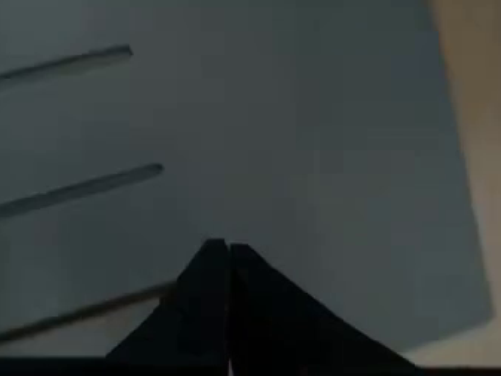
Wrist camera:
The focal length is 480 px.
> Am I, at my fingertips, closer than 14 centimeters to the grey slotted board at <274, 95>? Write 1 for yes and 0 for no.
1
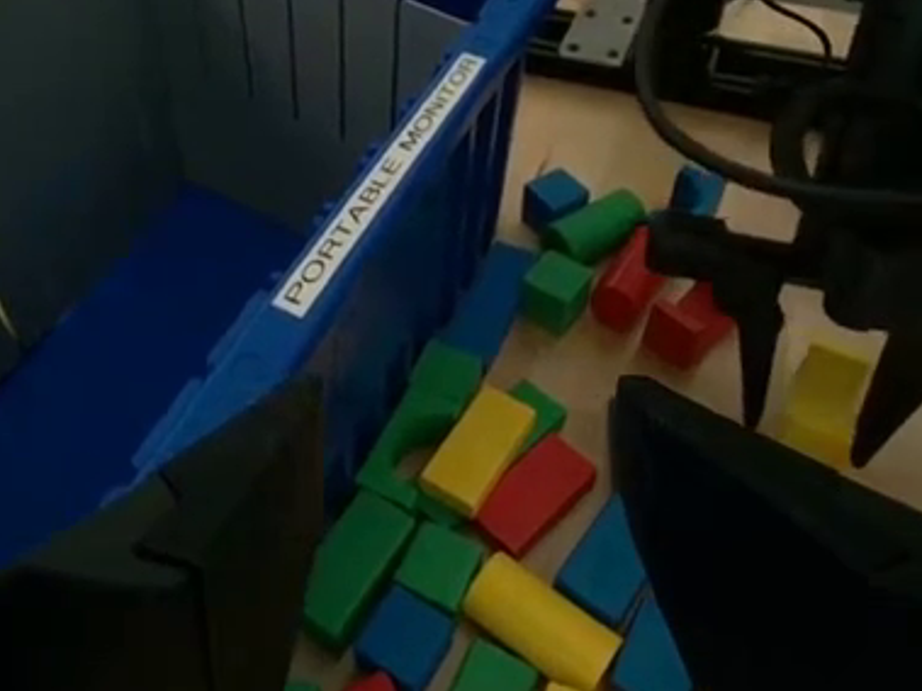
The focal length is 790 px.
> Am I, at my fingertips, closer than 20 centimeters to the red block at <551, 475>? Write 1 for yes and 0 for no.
0
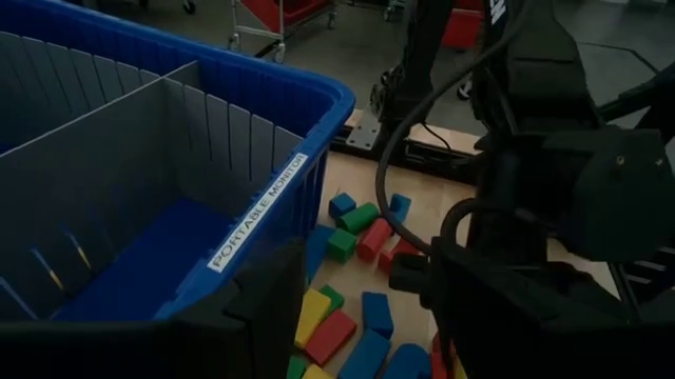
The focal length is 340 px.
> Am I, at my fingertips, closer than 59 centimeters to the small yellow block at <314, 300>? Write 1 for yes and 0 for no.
1
